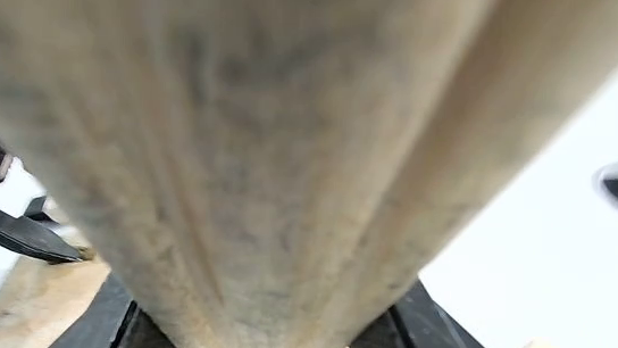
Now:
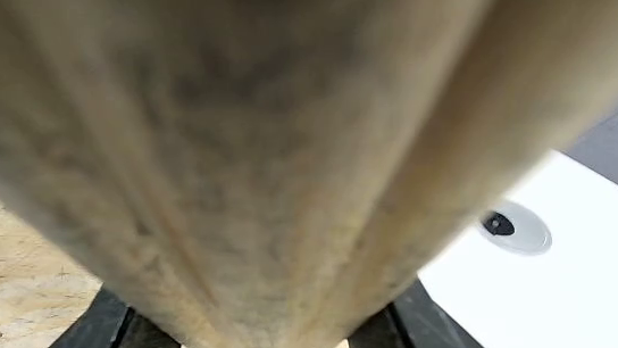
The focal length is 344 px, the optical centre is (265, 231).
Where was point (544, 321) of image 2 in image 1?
out of view
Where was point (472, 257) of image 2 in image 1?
[593, 253]
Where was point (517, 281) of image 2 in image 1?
out of view
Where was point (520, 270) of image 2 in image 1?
out of view
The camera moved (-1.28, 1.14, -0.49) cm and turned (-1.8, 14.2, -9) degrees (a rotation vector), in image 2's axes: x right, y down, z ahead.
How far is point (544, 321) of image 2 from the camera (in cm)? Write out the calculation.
Match in image 1: out of view, so can't triangulate
Depth by eye: about 18.8 cm
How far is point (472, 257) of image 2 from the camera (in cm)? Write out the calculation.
Match in image 1: (593, 253)
Lens distortion: small
With the camera's turn undone = (593, 253) rotated by (1.8, -14.2, 9) degrees = (454, 276)
Shift in y = 276 - 257 = 19 px
Pixels from centre = 276 - 231 = 45 px
Depth = (focal length * move down - pixels from centre * move ahead) / shift = (344 * 1.14 - 45 * (-0.49)) / 19 = (392.16 - (-22.05)) / 19 = 414.21 / 19 = 21.8 cm
